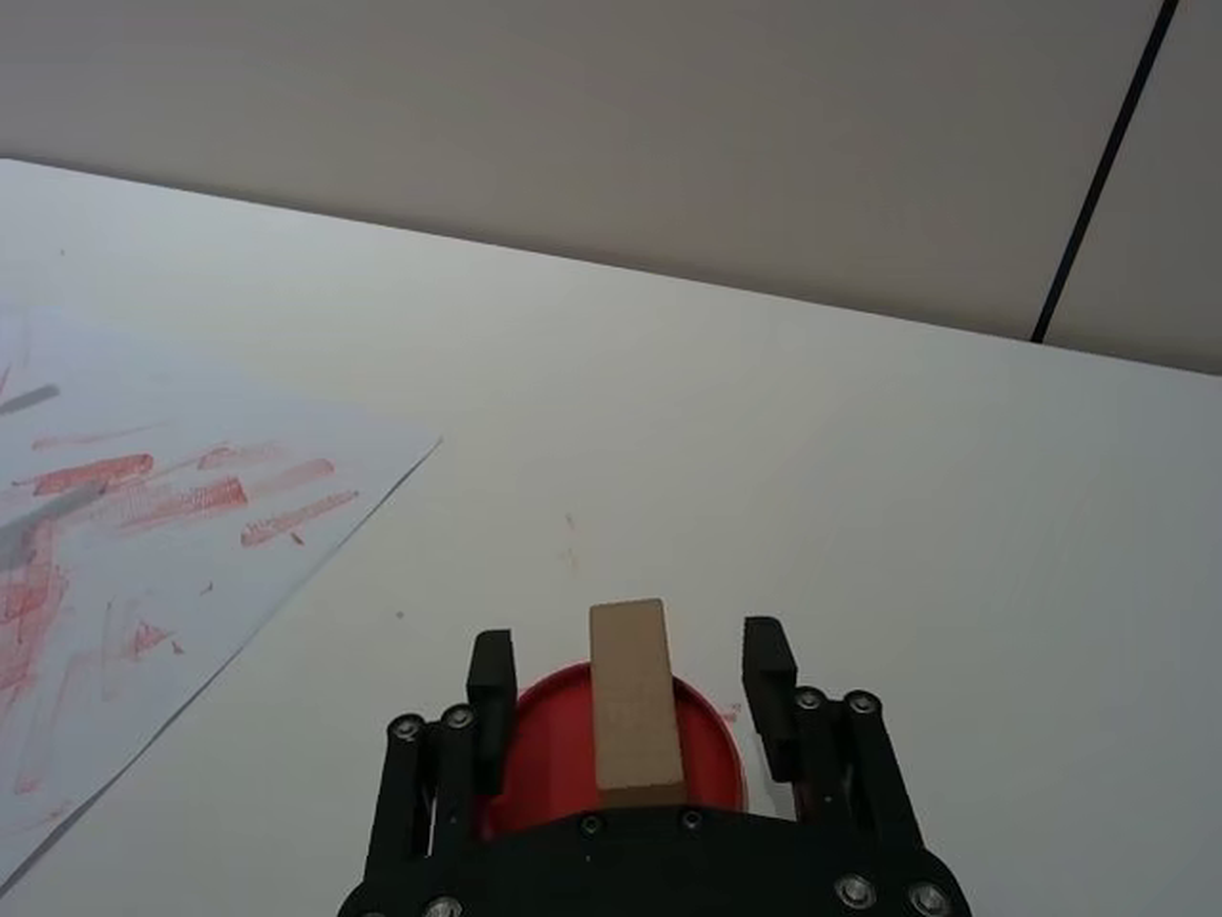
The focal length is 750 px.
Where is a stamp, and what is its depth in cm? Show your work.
Position in the image: (632, 698)
Edges: (593, 708), (673, 700)
Apparent span = √((673 − 593)² + (708 − 700)²) = 80 px
Actual span ≈ 1.6 cm
Depth = focal length × actual span / apparent span = 750 × 1.6 / 80 = 15.0 cm
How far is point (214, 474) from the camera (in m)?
0.288
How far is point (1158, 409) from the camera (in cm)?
29.4
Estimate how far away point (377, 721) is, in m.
0.209
